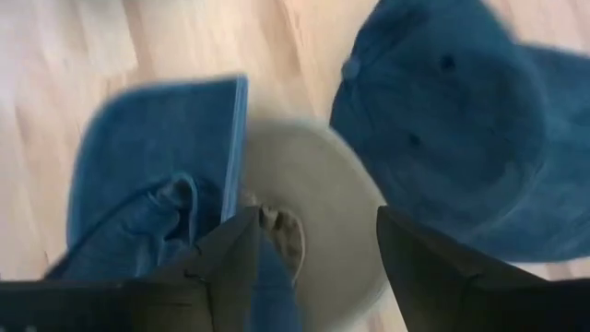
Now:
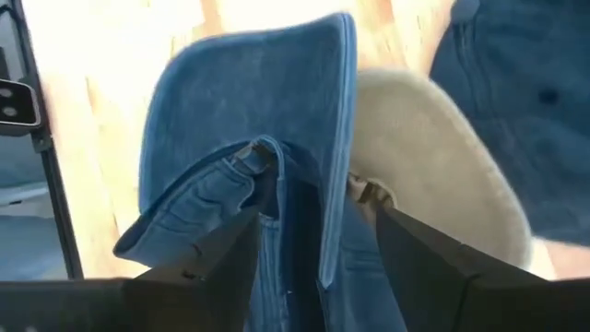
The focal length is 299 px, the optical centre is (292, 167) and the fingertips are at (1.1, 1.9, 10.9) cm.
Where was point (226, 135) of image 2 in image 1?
[152, 172]
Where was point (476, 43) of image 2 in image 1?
[362, 97]
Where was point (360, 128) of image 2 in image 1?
[272, 166]
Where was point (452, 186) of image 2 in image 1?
[347, 214]
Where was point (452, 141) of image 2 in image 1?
[346, 175]
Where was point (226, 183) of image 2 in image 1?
[152, 216]
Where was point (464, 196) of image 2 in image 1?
[356, 222]
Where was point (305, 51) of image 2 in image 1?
[220, 102]
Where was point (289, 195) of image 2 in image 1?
[200, 227]
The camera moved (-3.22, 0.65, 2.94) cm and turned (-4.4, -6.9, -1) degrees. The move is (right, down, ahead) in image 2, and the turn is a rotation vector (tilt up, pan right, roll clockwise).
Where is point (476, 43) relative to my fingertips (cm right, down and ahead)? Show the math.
Same point in image 1: (362, 97)
Lens distortion: small
Without the rotation = (362, 97) rotated by (4.4, 6.9, 1) degrees = (405, 71)
Parallax in x = 405 - 476 = -71 px
Pixels from centre = 405 - 292 = 113 px
Depth = (focal length * move right - pixels from centre * move ahead) / parallax = (299 * (-3.22) - 113 * 2.94) / (-71) = (-962.78 - 332.22) / (-71) = -1295 / (-71) = 18.2 cm
Right of the camera: about 11.3 cm
Down from the camera: about -7.7 cm
From the fingertips = (right, down, depth) - fingertips = (11.3, -7.7, 18.2) - (1.1, 1.9, 10.9) = (10.2, -9.6, 7.3) cm
Would the fingertips close on that exact spot? no
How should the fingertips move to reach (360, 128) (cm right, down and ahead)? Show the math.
Same point in image 1: (272, 166)
Lens distortion: small
Without the rotation = (272, 166) rotated by (4.4, 6.9, 1) degrees = (308, 143)
Parallax in x = 308 - 360 = -52 px
Pixels from centre = 308 - 292 = 16 px
Depth = (focal length * move right - pixels from centre * move ahead) / parallax = (299 * (-3.22) - 16 * 2.94) / (-52) = (-962.78 - 47.04) / (-52) = -1009.82 / (-52) = 19.4 cm
Right of the camera = (x - centre x) * depth / focal length = (360 - 292) * 19.4 / 299 = 4.4 cm
Down from the camera = (y - centre y) * depth / focal length = (128 - 167) * 19.4 / 299 = -2.5 cm
From the fingertips = (right, down, depth) - fingertips = (4.4, -2.5, 19.4) - (1.1, 1.9, 10.9) = (3.3, -4.4, 8.5) cm
Would the fingertips close on that exact spot? no
